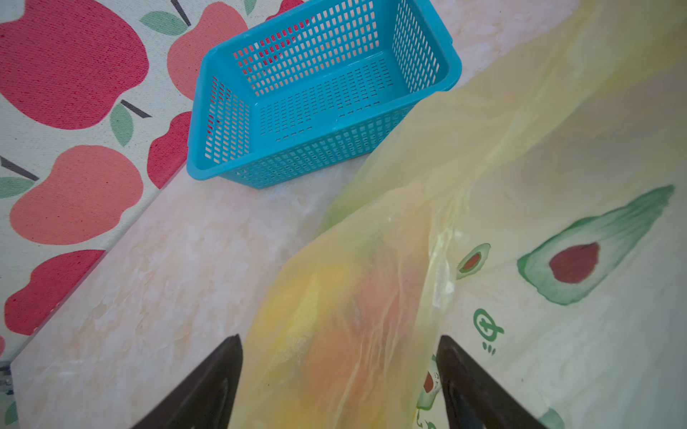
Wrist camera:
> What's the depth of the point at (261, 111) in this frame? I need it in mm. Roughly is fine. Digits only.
478
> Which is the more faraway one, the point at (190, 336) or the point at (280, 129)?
point at (280, 129)
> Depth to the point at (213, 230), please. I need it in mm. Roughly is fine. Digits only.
403
